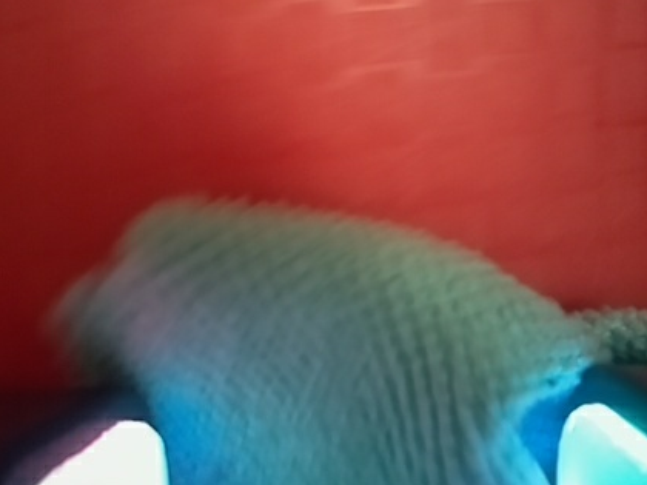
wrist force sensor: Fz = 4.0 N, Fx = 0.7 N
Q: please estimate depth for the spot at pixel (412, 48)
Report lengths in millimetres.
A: ~82mm
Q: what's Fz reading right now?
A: Fz is reading 4.0 N.
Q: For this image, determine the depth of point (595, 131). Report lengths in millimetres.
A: ~88mm
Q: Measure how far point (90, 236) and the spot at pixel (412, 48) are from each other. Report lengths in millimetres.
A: ~60mm
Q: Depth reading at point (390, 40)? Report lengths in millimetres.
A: ~81mm
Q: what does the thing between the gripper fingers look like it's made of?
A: Some kind of fabric, maybe knit.
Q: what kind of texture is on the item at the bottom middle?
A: It has fine ridged lines running across it, like a ribbed or woven surface.
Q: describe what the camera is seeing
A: A blurry close-up of a greyish-green cloth-like item in front of a bright red surface, with bluish-white glare at the bottom corners.
